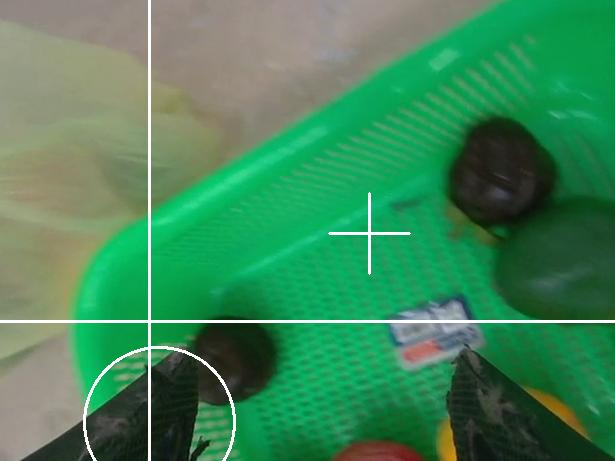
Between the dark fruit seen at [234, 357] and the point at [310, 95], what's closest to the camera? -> the dark fruit seen at [234, 357]
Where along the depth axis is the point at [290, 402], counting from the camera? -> around 328 millimeters
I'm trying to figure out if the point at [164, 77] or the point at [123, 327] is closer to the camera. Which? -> the point at [123, 327]
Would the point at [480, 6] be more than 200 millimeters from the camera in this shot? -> yes
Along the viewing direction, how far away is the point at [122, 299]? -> around 296 millimeters
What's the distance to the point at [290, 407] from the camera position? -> around 328 millimeters
